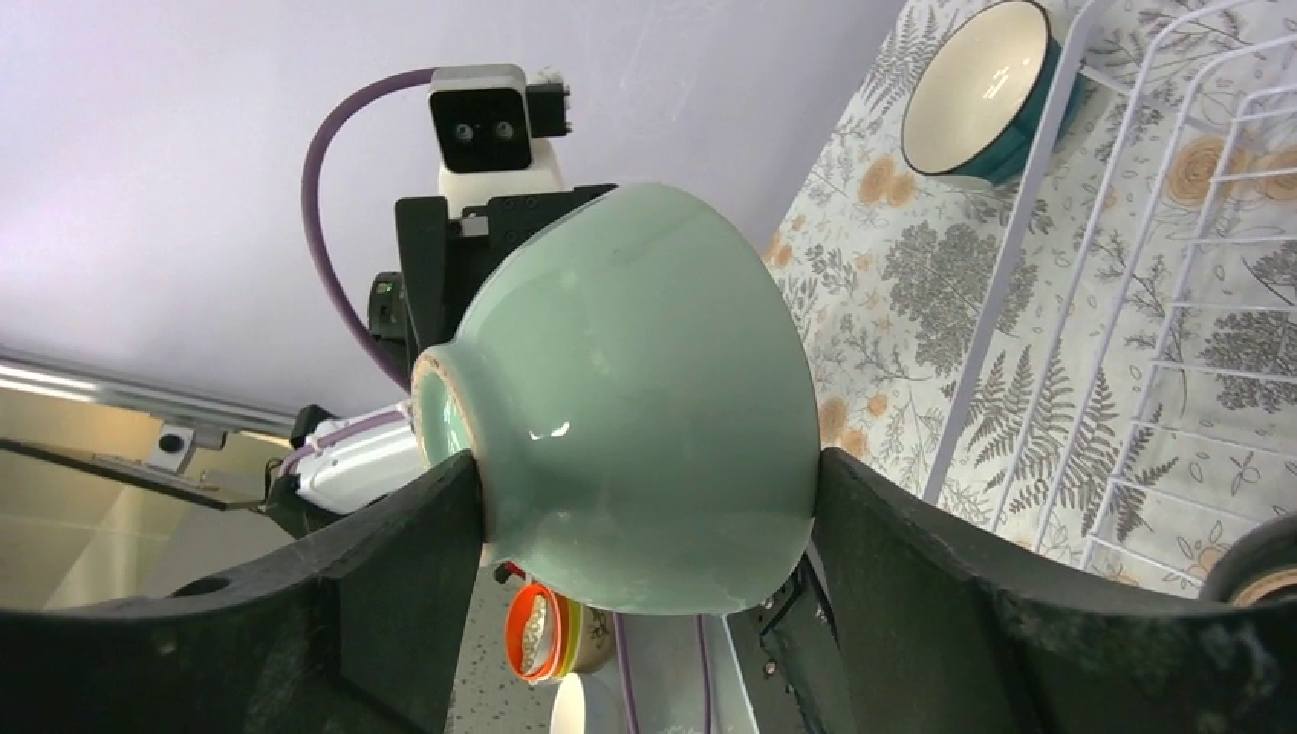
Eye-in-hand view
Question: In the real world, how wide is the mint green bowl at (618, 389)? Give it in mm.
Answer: 73

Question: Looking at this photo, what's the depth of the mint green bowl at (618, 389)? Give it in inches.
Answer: 5.0

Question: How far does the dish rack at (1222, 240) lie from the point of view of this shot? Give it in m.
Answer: 0.319

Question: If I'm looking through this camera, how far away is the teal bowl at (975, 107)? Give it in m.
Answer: 0.426

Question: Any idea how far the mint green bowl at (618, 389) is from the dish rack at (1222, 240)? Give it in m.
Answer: 0.350

